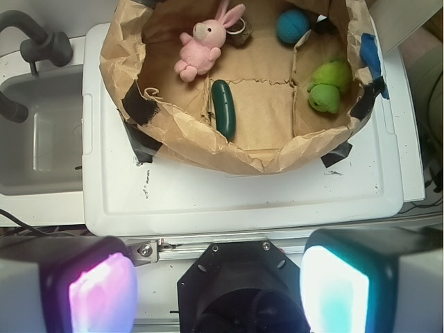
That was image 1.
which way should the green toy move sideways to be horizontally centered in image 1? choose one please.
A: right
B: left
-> B
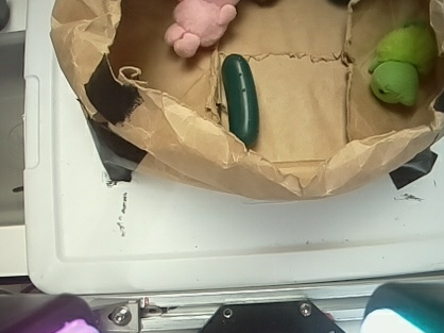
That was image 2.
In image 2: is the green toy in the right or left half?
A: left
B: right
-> B
